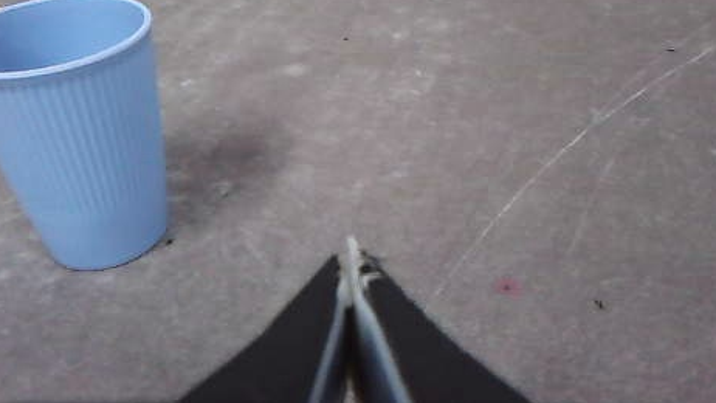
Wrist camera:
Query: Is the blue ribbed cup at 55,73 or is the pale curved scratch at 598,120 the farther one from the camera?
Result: pale curved scratch
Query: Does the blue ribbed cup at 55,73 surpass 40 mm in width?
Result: yes
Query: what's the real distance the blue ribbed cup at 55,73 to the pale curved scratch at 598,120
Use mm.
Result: 287
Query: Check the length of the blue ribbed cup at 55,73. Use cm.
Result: 12.0
